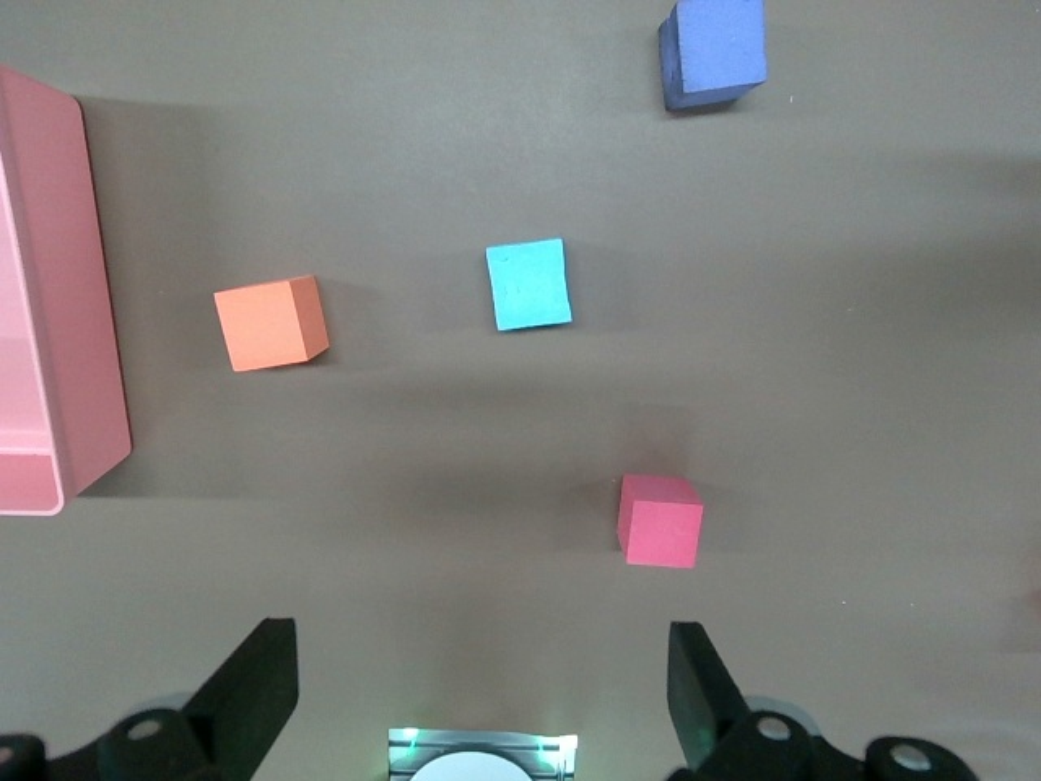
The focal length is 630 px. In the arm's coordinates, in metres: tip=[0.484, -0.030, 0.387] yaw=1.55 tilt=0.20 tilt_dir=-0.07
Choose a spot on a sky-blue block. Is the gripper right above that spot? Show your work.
Sky-blue block: at (529, 280)
Where the gripper would land: (517, 341)
Gap right in the image ≈ 0.011 m
Gap up in the image ≈ 0.056 m
Image right, in the arm's axes = (cos(yaw), sin(yaw)) = (cos(1.55), sin(1.55)) = (0.021, 1.000)
Image up, in the arm's axes = (-sin(yaw), cos(yaw)) = (-1.000, 0.021)
Move = gap right × image right + gap up × image up = 0.011 × (0.021, 1.000) + 0.056 × (-1.000, 0.021) = (-0.056, 0.012) m
Goal = tip + move = (0.484, -0.030) + (-0.056, 0.012) = (0.428, -0.018) m
Length of the move = √((-0.056)² + 0.012²) = 0.057 m
Lined up (within 0.02 m)? 0.057 ≥ 0.02, so no
